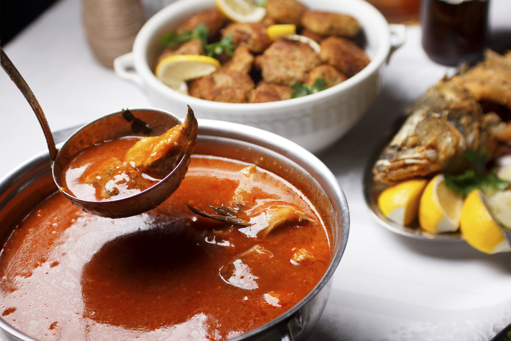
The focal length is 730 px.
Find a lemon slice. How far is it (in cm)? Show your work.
Pixel: (184, 69)
Edge pixels: (156, 76), (219, 62)
Apparent size = sqrt((219 - 156)^2 + (76 - 62)^2) = 65 px
Actual size: about 5.8 cm
Distance = focal length * actual size / apparent size = 730 * 5.8 / 65 = 65.1 cm
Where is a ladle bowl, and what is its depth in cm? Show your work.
Pixel: (115, 132)
Edge pixels: (51, 170), (189, 155)
Apparent size = sqrt((189 - 51)^2 + (170 - 155)^2) = 139 px
Actual size: about 9.5 cm
Distance = focal length * actual size / apparent size = 730 * 9.5 / 139 = 49.9 cm
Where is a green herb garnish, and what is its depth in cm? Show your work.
Pixel: (203, 38)
Edge pixels: (165, 35), (235, 46)
Apparent size = sqrt((235 - 165)^2 + (46 - 35)^2) = 71 px
Actual size: about 6.8 cm
Distance = focal length * actual size / apparent size = 730 * 6.8 / 71 = 69.9 cm
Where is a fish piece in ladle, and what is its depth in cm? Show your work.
Pixel: (129, 162)
Edge pixels: (64, 189), (196, 137)
Apparent size = sqrt((196 - 64)^2 + (189 - 137)^2) = 142 px
Actual size: about 9.4 cm
Distance = focal length * actual size / apparent size = 730 * 9.4 / 142 = 48.3 cm
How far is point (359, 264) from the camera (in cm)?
57.2
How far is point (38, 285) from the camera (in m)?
0.478
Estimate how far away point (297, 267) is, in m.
0.481
